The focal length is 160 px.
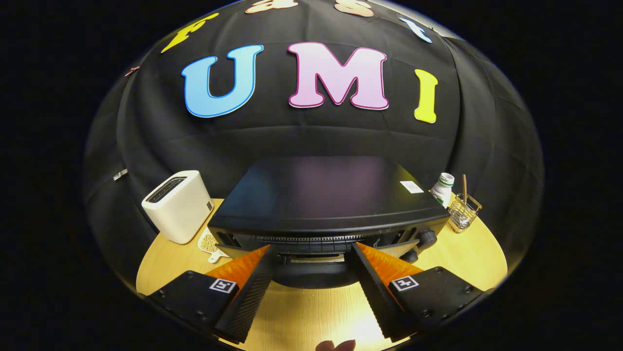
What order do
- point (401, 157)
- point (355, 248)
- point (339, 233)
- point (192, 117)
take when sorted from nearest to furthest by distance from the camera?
point (355, 248) → point (339, 233) → point (192, 117) → point (401, 157)

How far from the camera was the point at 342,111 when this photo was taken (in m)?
0.503

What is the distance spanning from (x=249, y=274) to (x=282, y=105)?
53.2 cm

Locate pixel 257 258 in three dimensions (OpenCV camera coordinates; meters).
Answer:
(-0.049, 0.073, 0.113)

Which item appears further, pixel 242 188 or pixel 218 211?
pixel 242 188

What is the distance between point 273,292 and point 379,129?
666 mm

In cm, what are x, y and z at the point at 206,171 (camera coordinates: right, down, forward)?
(-45.0, -5.0, 54.6)

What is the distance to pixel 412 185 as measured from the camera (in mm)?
229

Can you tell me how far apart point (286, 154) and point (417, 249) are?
1.679ft

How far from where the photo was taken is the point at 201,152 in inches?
19.77

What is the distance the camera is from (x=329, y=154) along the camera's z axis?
58.4cm

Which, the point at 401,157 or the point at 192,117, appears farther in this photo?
the point at 401,157

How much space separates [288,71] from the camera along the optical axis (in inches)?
15.79

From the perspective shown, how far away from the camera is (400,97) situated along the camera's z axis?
1.580ft

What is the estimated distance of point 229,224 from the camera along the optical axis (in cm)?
16.5

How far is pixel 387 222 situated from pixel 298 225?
10.0cm

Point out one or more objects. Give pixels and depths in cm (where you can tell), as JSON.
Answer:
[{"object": "white slot toaster", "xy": [178, 204]}, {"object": "wire basket", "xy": [462, 212]}, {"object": "white bottle", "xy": [442, 189], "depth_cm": 27.2}, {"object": "dark glass door", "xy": [311, 279]}, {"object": "black toaster oven", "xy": [320, 195], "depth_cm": 21.4}, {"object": "round wooden table", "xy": [311, 317]}]

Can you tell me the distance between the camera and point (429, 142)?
60.0 cm
